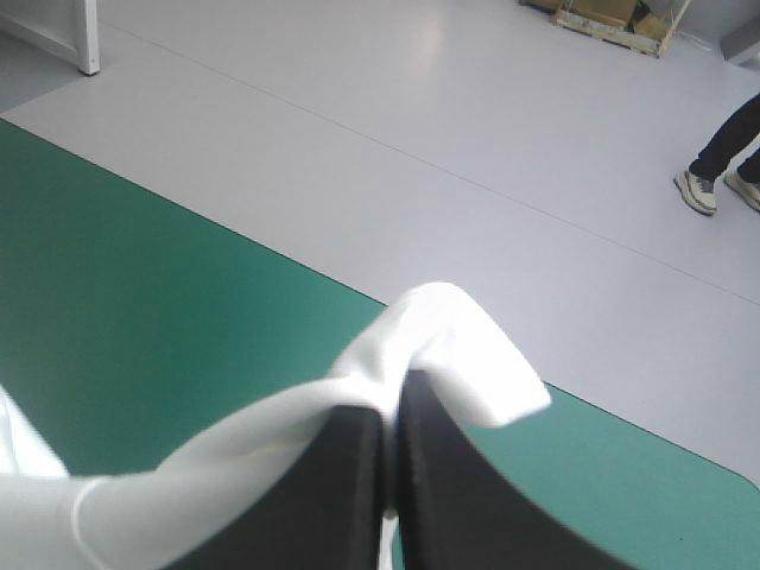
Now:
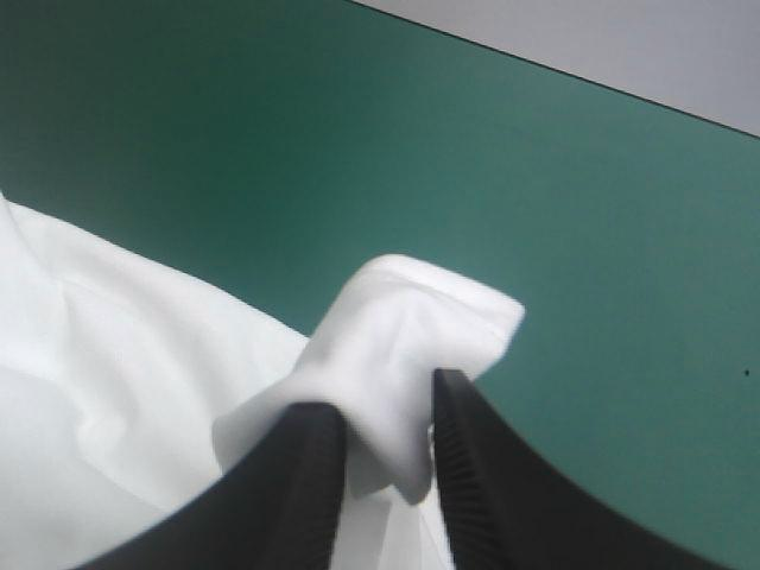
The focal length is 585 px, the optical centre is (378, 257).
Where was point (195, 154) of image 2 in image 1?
[263, 358]
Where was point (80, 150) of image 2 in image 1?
[204, 350]
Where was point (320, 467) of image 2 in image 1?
on the gripper
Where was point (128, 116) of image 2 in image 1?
[229, 334]
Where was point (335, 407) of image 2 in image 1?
on the gripper
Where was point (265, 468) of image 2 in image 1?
on the gripper
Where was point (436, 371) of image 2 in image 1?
moved
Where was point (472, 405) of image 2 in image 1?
on the gripper
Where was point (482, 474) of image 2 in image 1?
on the gripper
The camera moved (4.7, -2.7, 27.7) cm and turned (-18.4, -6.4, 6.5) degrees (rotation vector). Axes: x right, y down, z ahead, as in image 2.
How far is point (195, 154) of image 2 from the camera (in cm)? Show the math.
Same point in image 1: (263, 358)
Lens distortion: small
Corrected for the turn = (263, 358) rotated by (18.4, 6.4, -6.5) degrees = (332, 177)
Disparity in x = 332 - 195 = 137 px
Pixels from centre = 332 - 378 = -46 px
Depth = (focal length · move right - pixels from centre · move ahead) / disparity = (585 · 4.7 - (-46) · 27.7) / 137 = (2749.5 - (-1274.2)) / 137 = 4023.7 / 137 = 29.4 cm
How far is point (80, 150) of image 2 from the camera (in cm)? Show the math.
Same point in image 1: (204, 350)
Lens distortion: small
Corrected for the turn = (204, 350) rotated by (18.4, 6.4, -6.5) degrees = (275, 176)
Disparity in x = 275 - 80 = 195 px
Pixels from centre = 275 - 378 = -103 px
Depth = (focal length · move right - pixels from centre · move ahead) / disparity = (585 · 4.7 - (-103) · 27.7) / 195 = (2749.5 - (-2853.1)) / 195 = 5602.6 / 195 = 28.7 cm
